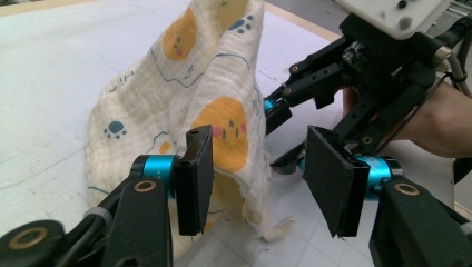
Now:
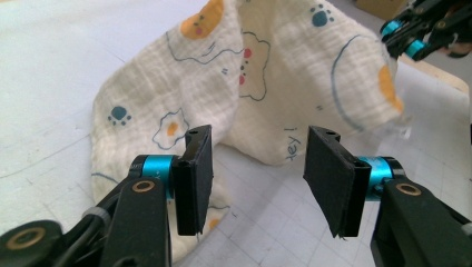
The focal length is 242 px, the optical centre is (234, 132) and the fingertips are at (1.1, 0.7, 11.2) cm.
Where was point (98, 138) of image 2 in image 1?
[92, 150]
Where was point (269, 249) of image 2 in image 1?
[260, 251]
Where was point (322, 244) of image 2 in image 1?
[310, 245]
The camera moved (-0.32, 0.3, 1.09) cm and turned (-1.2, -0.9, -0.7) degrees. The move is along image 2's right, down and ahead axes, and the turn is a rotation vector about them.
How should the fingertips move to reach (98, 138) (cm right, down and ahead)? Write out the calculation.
Match in image 1: (92, 150)
Lens distortion: small
Corrected for the turn = (92, 150) rotated by (1.2, 0.9, 0.7) degrees = (97, 143)
Parallax in y = 143 - 138 = 5 px, too small to triangulate
Depth by eye ≈ 17.5 cm
Right of the camera ≈ -10.0 cm
Down from the camera ≈ 0.4 cm
From the fingertips = (right, down, depth) - fingertips = (-10.0, 0.4, 17.5) - (1.1, 0.7, 11.2) = (-11.1, -0.3, 6.3) cm
Between the fingers? no
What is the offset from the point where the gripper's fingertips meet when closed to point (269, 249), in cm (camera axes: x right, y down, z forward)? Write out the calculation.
Match in image 1: (260, 251)
Lens distortion: small
Corrected for the turn = (260, 251) rotated by (1.2, 0.9, 0.7) degrees = (262, 245)
Parallax in x = 262 - 269 = -7 px, too small to triangulate
Depth by eye ≈ 15.0 cm
Right of the camera = (x - centre x) · depth / focal length = (269 - 234) · 15.0 / 242 = 2.2 cm
Down from the camera = (y - centre y) · depth / focal length = (249 - 132) · 15.0 / 242 = 7.3 cm
From the fingertips = (right, down, depth) - fingertips = (2.2, 7.3, 15.0) - (1.1, 0.7, 11.2) = (1.1, 6.6, 3.8) cm
Between the fingers? no
